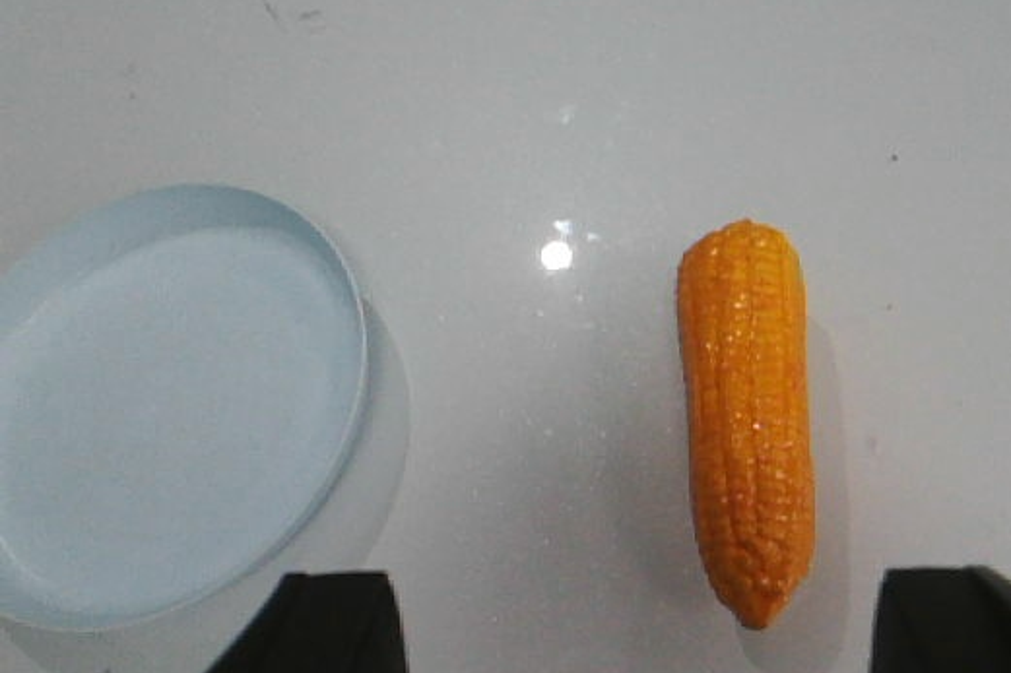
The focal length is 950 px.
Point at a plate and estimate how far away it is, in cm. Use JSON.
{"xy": [183, 332], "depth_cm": 39.7}
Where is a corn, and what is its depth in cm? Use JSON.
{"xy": [740, 278], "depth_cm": 31.1}
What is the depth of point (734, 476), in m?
0.290
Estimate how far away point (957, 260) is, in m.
0.351
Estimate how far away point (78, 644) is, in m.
0.355
